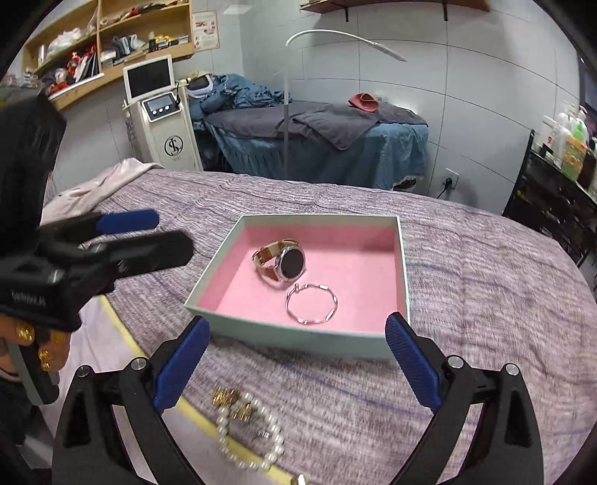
Measured from the camera, the surface at (376, 129) is 0.69 m away.
Comparing the surface at (240, 203) with the surface at (188, 185), the object at greater depth is the surface at (188, 185).
In terms of distance to the camera, between the surface at (352, 150) and the surface at (123, 200) the larger belongs to the surface at (352, 150).
Straight-line distance, the surface at (475, 235) to the surface at (188, 185): 0.60 m.
The camera sees the surface at (475, 235) at a depth of 0.26 m.
